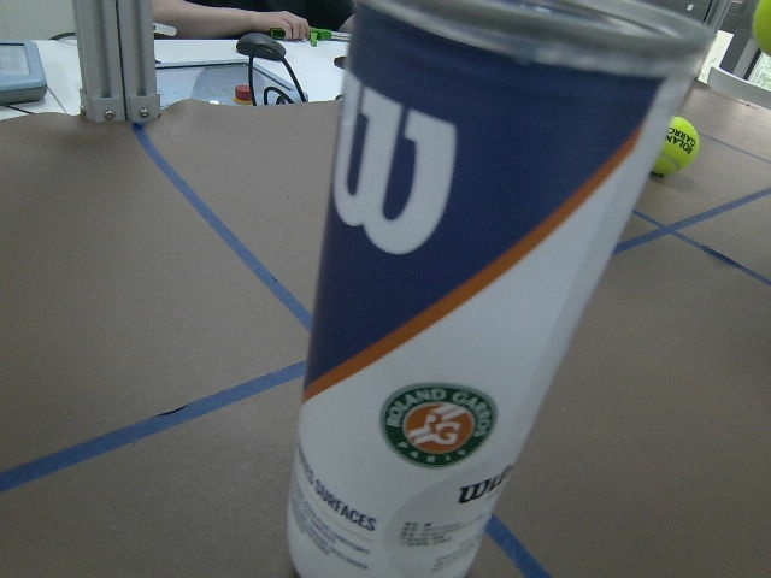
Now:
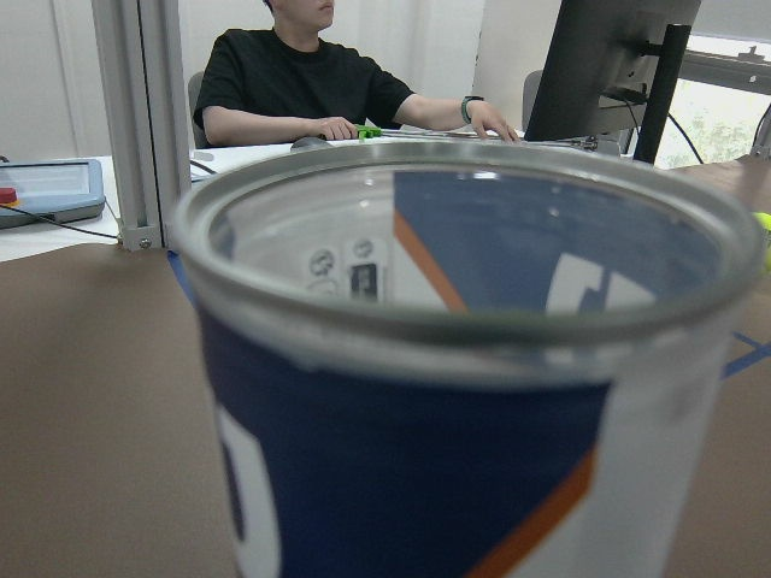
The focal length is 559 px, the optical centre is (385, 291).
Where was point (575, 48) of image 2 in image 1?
out of view
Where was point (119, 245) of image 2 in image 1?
[82, 115]
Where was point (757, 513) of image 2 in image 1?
[645, 336]
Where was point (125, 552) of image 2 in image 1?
[138, 350]
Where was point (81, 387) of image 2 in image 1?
[71, 232]
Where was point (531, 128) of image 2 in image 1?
hidden
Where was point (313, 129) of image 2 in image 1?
[261, 22]
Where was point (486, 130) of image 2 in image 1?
hidden
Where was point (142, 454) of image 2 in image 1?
[139, 283]
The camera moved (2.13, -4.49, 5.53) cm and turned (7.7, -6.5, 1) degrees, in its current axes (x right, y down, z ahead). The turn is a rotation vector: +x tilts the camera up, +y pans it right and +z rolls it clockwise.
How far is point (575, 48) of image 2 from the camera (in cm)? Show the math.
Same point in image 1: out of view, so can't triangulate
Depth by eye ≈ 90.1 cm
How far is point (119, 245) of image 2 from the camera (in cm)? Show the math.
Same point in image 1: (82, 115)
Lens distortion: small
With the camera's turn undone = (82, 115) rotated by (-7.7, 6.5, -1) degrees = (165, 206)
Disparity in x = 165 − 119 = 46 px
Pixels from centre = 165 − 385 = -220 px
Depth = (focal length × move right − pixels from centre × move ahead) / disparity = (559 × 2.13 − (-220) × 5.53) / 46 = (1190.67 − (-1216.6)) / 46 = 2407.27 / 46 = 52.3 cm
